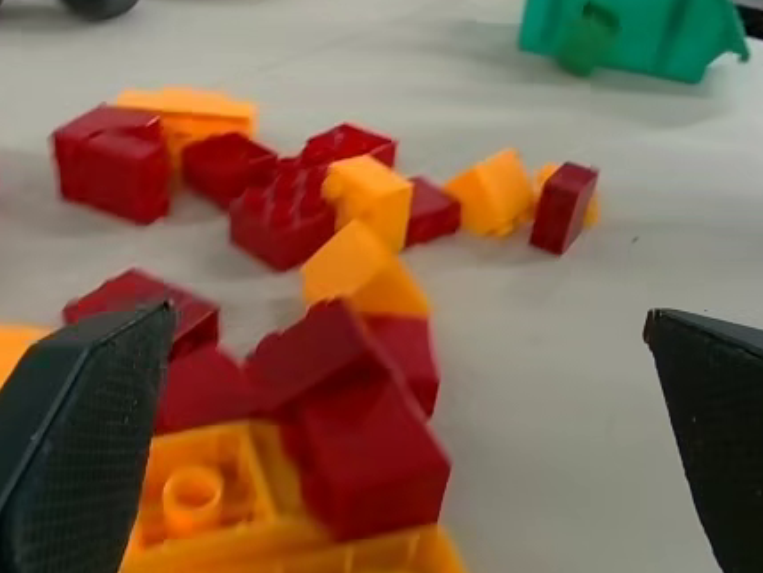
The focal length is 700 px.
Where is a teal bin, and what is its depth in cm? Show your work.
Position in the image: (637, 8)
Edges: (526, 0), (737, 17)
Apparent span = √((737 − 526)² + (17 − 0)²) = 212 px
Physical span ≈ 15.4 cm
Distance = focal length × physical span / apparent span = 700 × 15.4 / 212 = 50.8 cm
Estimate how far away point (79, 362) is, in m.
0.07
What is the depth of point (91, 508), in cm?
7.2
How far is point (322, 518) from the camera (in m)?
0.15
